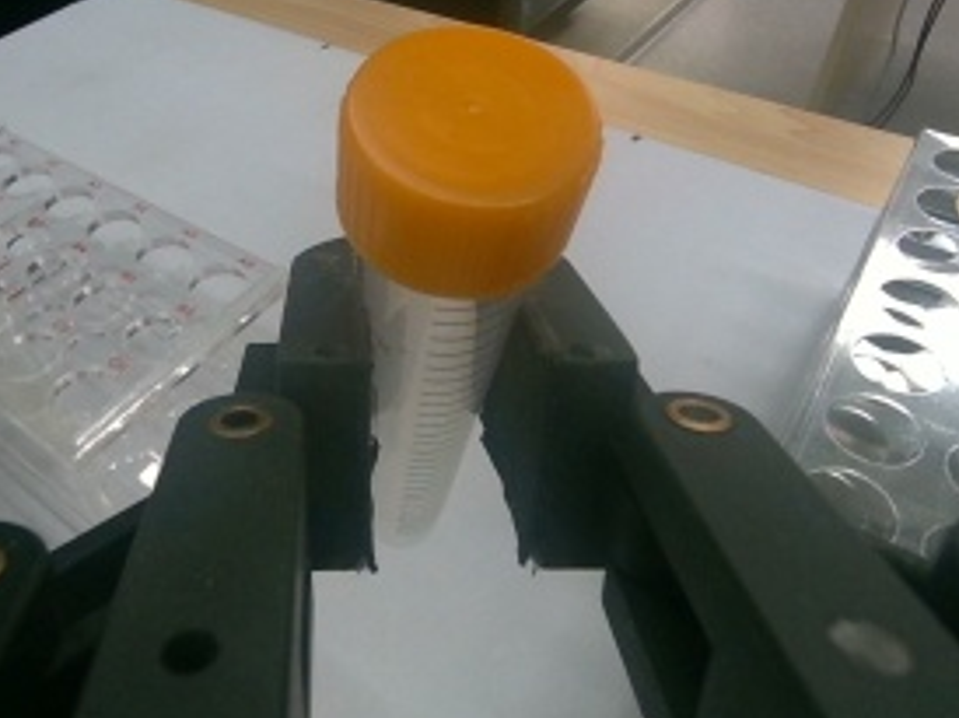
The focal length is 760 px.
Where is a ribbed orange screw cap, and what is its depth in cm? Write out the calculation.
Pixel: (470, 127)
Edge pixels: (463, 296), (475, 31)
Size in pixels = √((475 − 463)² + (296 − 31)²) = 265 px
Real size ≈ 2.3 cm
Depth = focal length × real size ÷ size in pixels = 760 × 2.3 ÷ 265 = 6.6 cm
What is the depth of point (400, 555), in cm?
23.1
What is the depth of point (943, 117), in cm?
154.9
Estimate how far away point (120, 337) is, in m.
0.206
